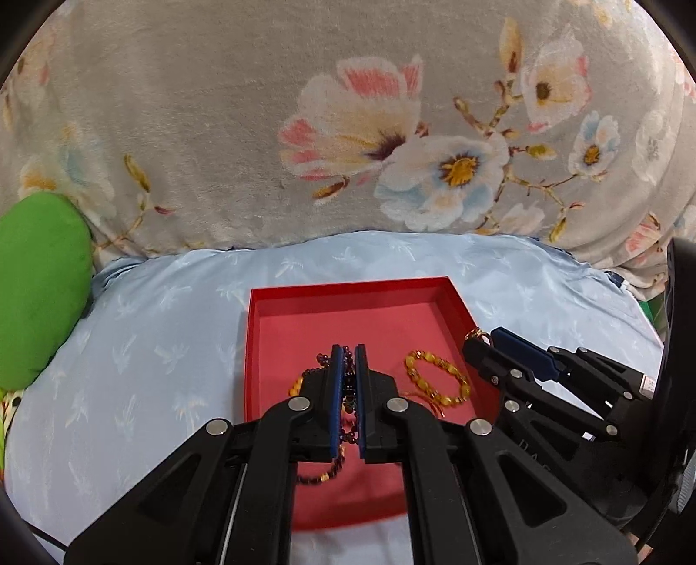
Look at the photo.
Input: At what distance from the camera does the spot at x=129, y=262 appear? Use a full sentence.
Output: From where the picture was taken, the spot at x=129, y=262 is about 36.5 centimeters away.
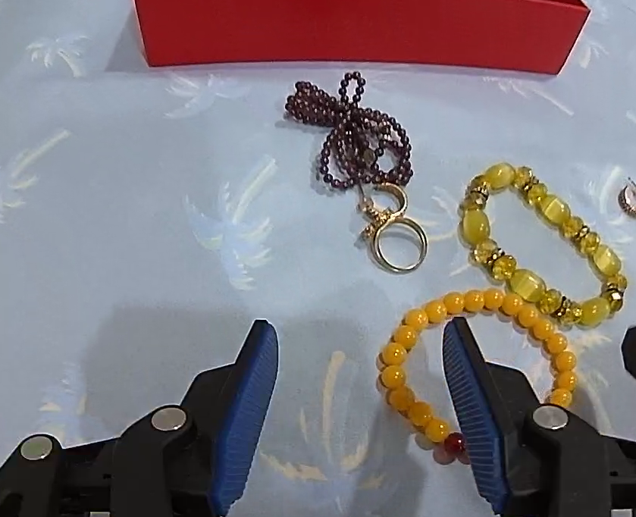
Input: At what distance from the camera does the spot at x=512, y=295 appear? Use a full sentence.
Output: From where the picture was taken, the spot at x=512, y=295 is about 15.6 centimeters away.
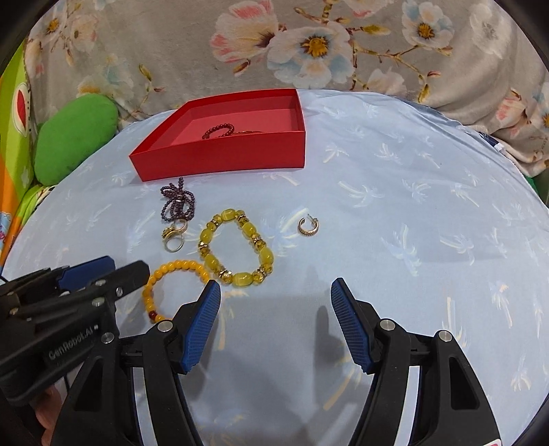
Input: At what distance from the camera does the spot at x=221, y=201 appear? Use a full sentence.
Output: From where the picture was taken, the spot at x=221, y=201 is about 21.4 centimeters away.
